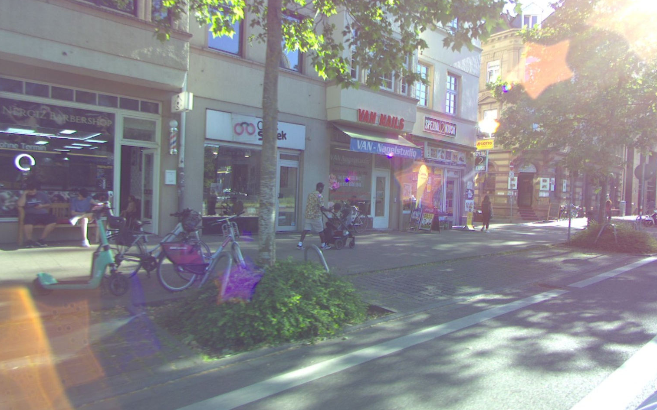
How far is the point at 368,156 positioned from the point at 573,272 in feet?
34.3

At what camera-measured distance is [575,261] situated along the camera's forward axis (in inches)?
449

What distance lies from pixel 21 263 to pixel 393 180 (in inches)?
507

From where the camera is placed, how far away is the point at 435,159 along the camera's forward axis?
1871 centimetres

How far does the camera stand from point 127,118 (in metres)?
10.5

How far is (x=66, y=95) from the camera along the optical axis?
9267mm

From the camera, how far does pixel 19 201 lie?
328 inches

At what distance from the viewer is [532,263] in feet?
35.8

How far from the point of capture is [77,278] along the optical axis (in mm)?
6282

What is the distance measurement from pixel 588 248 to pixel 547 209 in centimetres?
1949

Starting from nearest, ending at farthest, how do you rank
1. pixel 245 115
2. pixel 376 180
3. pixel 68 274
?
pixel 68 274, pixel 245 115, pixel 376 180

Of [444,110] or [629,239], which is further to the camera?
[444,110]

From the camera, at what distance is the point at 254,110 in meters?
12.4

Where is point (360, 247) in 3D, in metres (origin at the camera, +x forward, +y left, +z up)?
(11.33, -0.82, -1.07)

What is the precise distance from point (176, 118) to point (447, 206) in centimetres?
1425

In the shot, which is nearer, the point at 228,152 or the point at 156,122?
the point at 156,122

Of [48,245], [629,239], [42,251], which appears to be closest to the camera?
[42,251]

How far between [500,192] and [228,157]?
69.7 feet

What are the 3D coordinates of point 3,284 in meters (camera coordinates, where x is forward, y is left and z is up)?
(5.67, 4.49, -1.05)

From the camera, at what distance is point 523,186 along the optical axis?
3414 cm

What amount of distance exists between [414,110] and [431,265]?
8.25m

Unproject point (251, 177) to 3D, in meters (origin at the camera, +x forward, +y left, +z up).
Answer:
(16.48, 3.01, 1.01)

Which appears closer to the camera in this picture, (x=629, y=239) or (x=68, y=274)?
(x=68, y=274)
